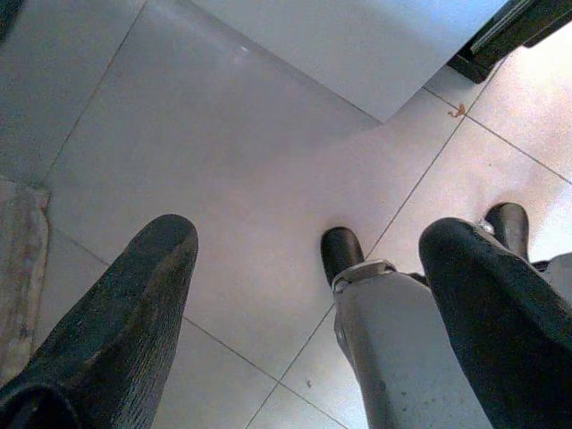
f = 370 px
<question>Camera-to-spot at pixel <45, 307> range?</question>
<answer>659 millimetres</answer>
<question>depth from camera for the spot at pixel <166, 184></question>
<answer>637 millimetres</answer>
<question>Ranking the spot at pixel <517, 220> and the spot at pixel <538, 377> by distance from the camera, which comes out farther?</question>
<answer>the spot at pixel <517, 220></answer>
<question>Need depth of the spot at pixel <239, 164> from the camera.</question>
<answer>626 millimetres</answer>
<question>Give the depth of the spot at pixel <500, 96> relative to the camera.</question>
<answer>601 millimetres</answer>
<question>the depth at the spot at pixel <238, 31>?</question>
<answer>624 millimetres</answer>
